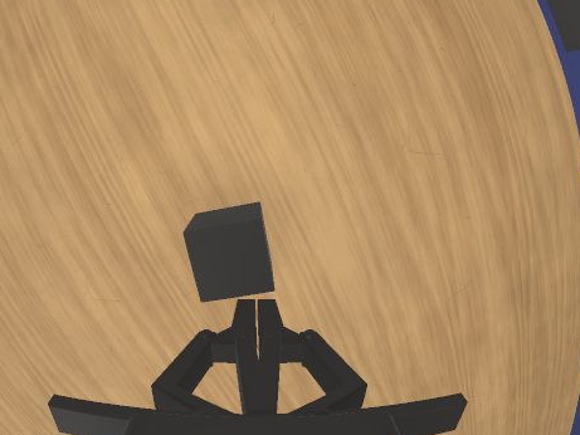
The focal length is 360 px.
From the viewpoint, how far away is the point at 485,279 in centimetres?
25.3

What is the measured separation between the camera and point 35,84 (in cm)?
18.5

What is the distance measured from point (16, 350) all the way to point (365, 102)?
34.3cm

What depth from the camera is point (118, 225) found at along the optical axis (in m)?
0.215

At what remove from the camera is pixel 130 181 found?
0.209 metres

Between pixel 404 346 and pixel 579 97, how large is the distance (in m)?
1.669

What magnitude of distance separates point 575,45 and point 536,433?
59.89 inches

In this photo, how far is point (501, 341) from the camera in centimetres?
27.2

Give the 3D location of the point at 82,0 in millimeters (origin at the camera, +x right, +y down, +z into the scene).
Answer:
(-131, -145, 175)

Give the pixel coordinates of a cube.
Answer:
(229, 253)

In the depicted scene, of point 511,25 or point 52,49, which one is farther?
point 511,25

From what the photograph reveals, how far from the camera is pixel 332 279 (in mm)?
239

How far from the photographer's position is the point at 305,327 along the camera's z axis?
24.6 cm

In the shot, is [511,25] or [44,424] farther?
[44,424]

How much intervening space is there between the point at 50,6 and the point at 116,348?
0.845 ft

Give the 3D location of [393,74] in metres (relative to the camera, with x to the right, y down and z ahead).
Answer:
(0.067, -0.090, 0.208)

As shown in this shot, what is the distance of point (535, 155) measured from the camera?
9.12 inches

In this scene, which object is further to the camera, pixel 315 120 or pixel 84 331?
pixel 84 331
